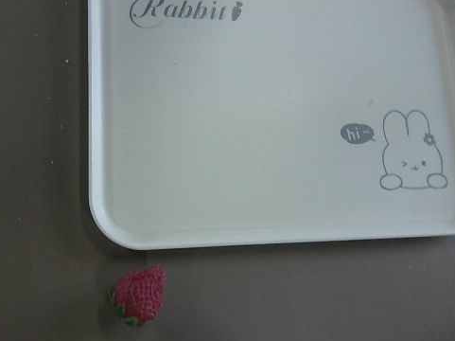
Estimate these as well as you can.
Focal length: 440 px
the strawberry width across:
3.5 centimetres.
